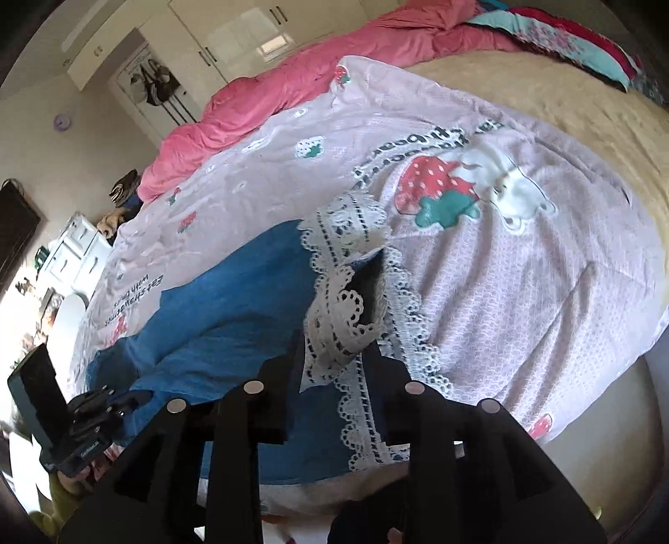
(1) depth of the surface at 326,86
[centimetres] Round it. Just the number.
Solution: 62
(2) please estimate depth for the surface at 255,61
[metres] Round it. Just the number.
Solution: 1.80
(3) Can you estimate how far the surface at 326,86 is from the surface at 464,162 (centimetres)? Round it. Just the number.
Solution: 63
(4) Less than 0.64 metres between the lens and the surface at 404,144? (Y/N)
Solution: Y
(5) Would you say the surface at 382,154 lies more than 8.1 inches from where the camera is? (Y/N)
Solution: Y
